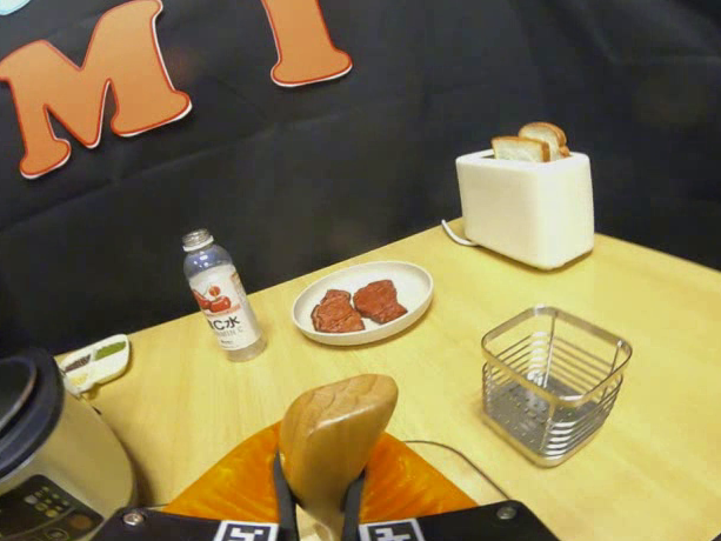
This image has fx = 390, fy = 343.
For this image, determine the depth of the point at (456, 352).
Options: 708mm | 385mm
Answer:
385mm
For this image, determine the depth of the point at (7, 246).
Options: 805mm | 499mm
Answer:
499mm
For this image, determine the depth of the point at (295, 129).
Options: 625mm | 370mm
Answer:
625mm
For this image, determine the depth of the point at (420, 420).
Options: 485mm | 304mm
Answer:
304mm
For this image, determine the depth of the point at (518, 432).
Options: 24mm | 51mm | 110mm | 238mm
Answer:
238mm
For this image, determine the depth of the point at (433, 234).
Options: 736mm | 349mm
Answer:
736mm
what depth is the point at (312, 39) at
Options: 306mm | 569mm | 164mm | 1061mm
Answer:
569mm
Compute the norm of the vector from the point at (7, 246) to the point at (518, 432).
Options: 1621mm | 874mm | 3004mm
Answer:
874mm
